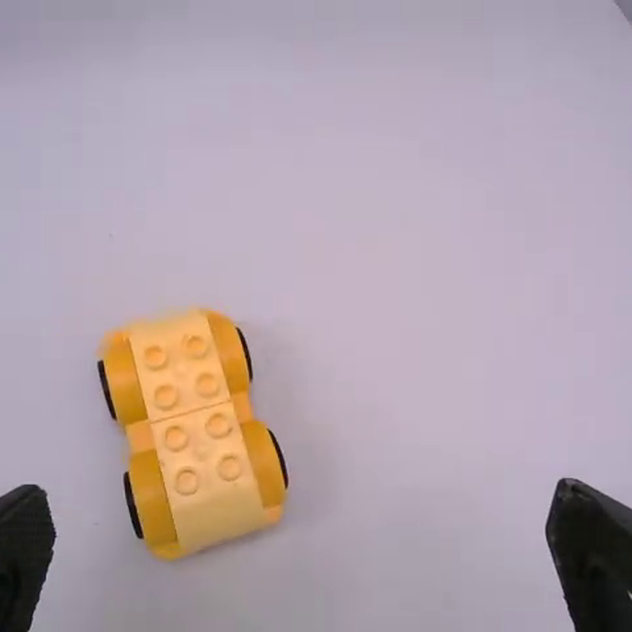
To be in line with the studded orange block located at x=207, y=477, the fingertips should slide 3.2cm to the left.
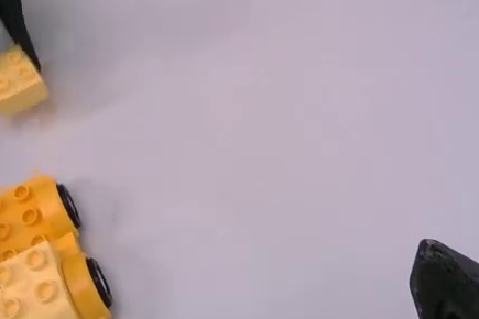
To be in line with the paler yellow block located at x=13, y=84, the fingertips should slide 11.6cm to the left.
